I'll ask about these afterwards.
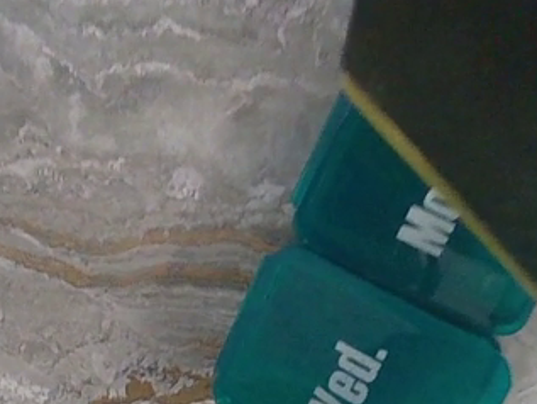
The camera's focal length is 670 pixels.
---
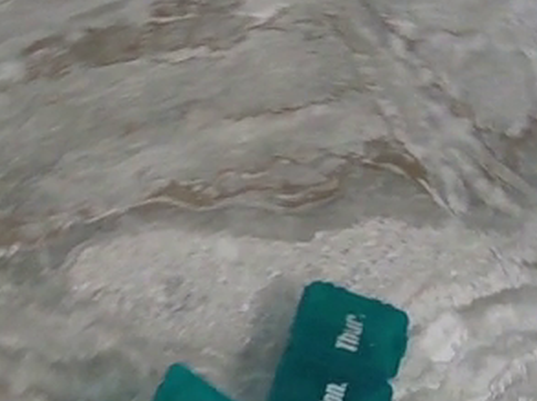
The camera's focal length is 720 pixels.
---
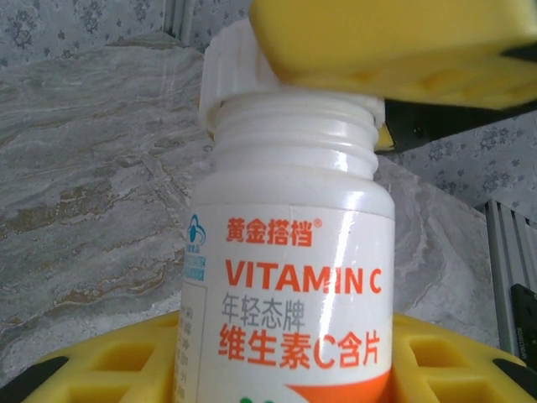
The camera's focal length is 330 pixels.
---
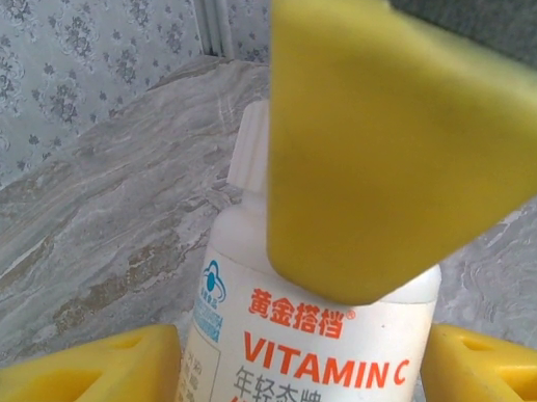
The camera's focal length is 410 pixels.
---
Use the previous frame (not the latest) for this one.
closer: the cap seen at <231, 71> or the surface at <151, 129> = cap seen at <231, 71>
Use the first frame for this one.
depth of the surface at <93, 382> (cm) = 12.9
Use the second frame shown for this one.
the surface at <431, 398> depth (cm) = 27.2
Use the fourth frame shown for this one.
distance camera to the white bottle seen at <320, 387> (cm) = 5.8
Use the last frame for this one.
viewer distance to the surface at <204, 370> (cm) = 6.7
